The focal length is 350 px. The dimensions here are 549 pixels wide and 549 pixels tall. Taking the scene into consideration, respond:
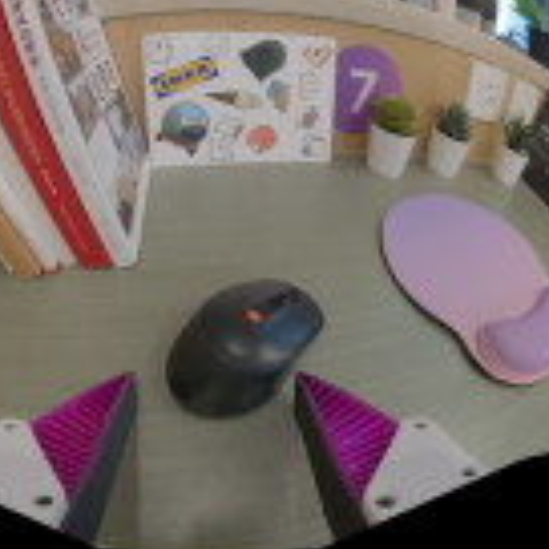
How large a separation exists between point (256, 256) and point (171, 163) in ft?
0.55

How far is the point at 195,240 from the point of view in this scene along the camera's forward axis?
29.4 centimetres

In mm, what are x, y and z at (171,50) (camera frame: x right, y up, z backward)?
(-96, 226, -294)

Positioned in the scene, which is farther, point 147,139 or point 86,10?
point 147,139

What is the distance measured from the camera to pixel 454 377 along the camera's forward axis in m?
0.23

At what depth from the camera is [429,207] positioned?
14.46 inches

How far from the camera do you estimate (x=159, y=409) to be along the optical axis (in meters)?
0.19

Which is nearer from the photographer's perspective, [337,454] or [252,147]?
[337,454]

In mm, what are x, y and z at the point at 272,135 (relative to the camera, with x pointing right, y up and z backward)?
(2, 156, -378)

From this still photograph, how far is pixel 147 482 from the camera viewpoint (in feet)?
0.52

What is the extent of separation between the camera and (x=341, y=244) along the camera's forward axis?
12.27 inches

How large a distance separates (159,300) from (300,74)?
11.07 inches

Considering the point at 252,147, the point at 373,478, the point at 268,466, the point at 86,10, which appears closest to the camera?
the point at 373,478

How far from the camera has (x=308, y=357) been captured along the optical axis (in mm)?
230

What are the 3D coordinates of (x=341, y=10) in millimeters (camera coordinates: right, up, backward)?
(88, 281, -301)

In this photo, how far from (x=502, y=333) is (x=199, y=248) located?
26.6 cm

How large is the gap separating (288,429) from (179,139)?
12.15 inches

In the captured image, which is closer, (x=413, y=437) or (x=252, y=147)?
(x=413, y=437)

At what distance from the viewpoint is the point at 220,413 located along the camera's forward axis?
0.18m

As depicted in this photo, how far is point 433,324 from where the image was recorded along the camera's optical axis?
0.851 ft

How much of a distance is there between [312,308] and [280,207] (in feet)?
0.47

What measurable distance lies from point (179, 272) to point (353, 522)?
227 millimetres

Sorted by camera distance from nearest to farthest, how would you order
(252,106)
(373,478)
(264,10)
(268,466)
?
(373,478) < (268,466) < (264,10) < (252,106)
